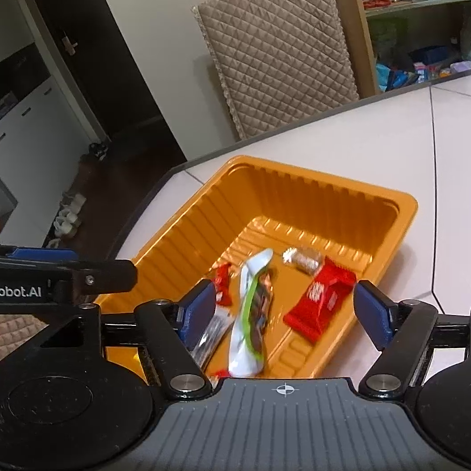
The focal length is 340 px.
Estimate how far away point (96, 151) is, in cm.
254.4
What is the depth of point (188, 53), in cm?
114.3
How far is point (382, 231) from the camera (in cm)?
28.3
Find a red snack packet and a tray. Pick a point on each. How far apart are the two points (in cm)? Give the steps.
Red snack packet: at (334, 281), depth ≈ 26.0 cm
Tray: at (257, 204), depth ≈ 38.0 cm
Gap in the image plane ≈ 9.3 cm
Depth gap = 38.0 - 26.0 = 12.0 cm
Total distance = √(gap in the image plane² + depth gap²) = √(9.3² + 12.0²) = 15.2 cm
